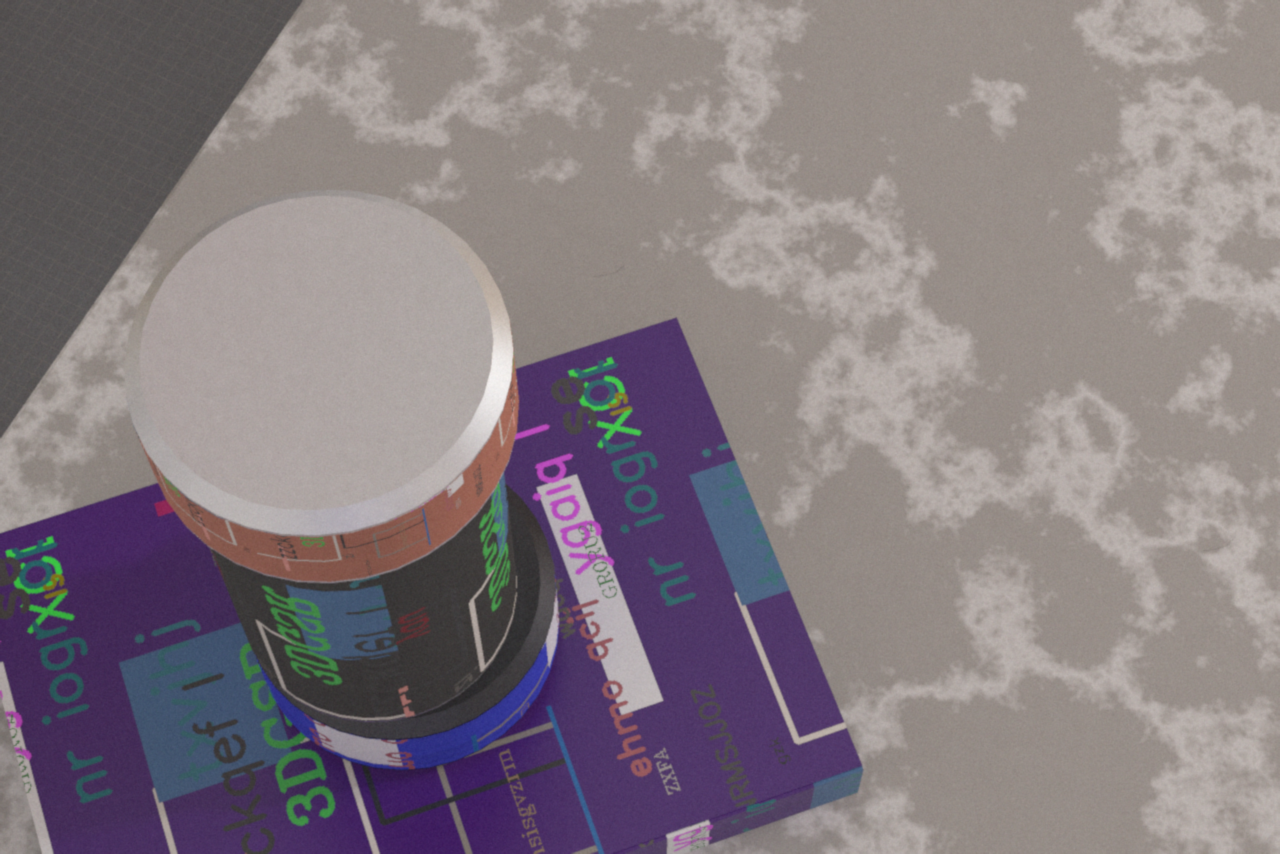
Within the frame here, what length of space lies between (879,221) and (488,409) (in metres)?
0.28

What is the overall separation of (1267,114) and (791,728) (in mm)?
270

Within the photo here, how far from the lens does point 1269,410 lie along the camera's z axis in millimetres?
758

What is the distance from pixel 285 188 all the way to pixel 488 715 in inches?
8.35

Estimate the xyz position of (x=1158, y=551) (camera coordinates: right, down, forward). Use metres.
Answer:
(0.154, 0.037, 0.738)

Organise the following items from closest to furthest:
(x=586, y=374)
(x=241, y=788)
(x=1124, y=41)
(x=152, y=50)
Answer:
(x=241, y=788), (x=586, y=374), (x=1124, y=41), (x=152, y=50)

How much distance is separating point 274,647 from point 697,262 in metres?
0.22

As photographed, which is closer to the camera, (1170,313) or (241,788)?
(241,788)

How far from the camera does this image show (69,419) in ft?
2.48

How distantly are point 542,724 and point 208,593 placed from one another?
104 millimetres

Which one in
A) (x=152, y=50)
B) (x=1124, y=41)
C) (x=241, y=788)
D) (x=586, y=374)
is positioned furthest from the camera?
(x=152, y=50)

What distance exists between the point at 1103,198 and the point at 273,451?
13.92 inches

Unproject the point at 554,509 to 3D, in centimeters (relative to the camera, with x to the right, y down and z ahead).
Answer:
(-2.5, 2.4, 72.0)

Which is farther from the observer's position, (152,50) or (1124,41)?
(152,50)

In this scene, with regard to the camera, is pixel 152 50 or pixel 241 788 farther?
pixel 152 50

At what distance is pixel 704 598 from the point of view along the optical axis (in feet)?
2.32

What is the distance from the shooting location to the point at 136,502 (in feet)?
2.37

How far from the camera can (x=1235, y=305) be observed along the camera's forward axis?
774 mm

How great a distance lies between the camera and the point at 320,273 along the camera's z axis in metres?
0.55

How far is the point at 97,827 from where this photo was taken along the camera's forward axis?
26.76 inches

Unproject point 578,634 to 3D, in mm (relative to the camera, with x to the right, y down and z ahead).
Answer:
(-17, 59, 704)

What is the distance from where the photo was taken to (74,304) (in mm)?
1510

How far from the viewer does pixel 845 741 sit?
2.263 feet
